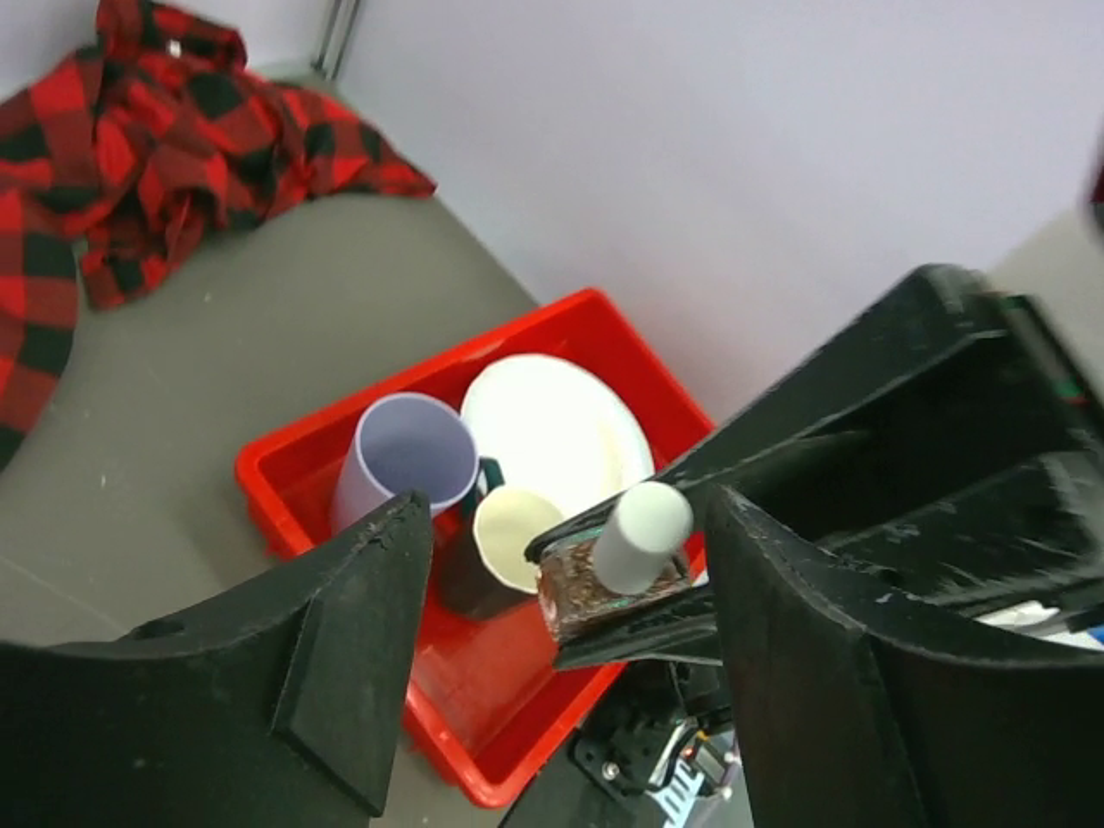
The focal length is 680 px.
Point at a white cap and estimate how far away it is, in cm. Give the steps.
Position in the image: (649, 525)
Edge pixels: (609, 517), (669, 557)
Size in pixels = √((669 − 609)² + (557 − 517)²) = 72 px
Actual size ≈ 1.5 cm
Distance = focal length × actual size / size in pixels = 680 × 1.5 / 72 = 14.2 cm
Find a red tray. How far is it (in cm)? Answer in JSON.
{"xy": [492, 711], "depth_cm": 52.0}
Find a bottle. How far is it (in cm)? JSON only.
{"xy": [608, 570], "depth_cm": 15.2}
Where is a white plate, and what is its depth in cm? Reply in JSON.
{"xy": [564, 440], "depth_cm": 67.7}
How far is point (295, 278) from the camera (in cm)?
64.0
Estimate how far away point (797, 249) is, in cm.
64.5
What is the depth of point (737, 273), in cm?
68.9
